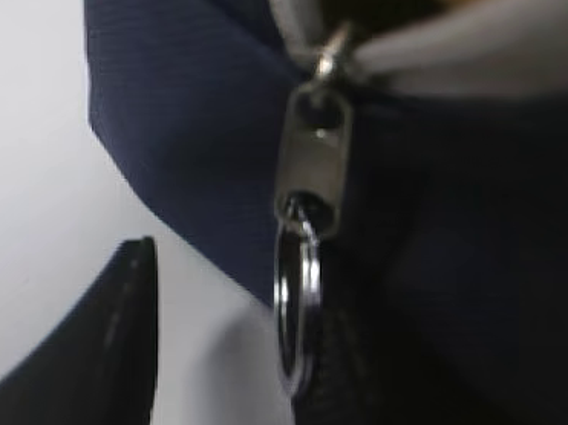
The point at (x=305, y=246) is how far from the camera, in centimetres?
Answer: 10.7 cm or so.
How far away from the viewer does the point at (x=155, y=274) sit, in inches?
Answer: The camera is 4.4 in from the point at (x=155, y=274).
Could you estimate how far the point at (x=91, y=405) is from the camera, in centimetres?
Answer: It's roughly 7.5 cm from the lens.
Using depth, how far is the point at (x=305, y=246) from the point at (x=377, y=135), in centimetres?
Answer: Just about 2.5 cm.
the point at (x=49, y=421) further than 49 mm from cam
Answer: Yes
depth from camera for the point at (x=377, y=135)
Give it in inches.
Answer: 3.4 in, roughly.
